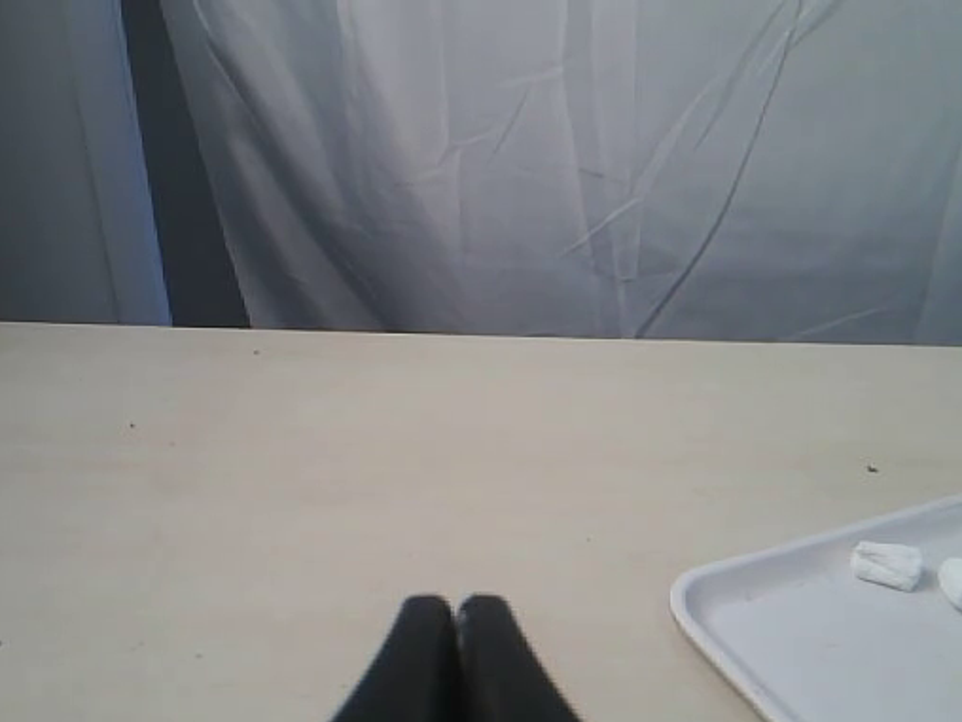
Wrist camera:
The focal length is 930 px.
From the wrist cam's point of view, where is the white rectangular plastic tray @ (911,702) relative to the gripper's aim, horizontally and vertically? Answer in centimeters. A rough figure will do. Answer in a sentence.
You point straight at the white rectangular plastic tray after moving 18 centimeters to the right and 16 centimeters down.

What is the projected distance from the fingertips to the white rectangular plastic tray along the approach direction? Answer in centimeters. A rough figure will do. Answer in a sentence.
Ignoring sideways offset, the white rectangular plastic tray is ahead of the fingertips along the gripper's axis by 20 centimeters.

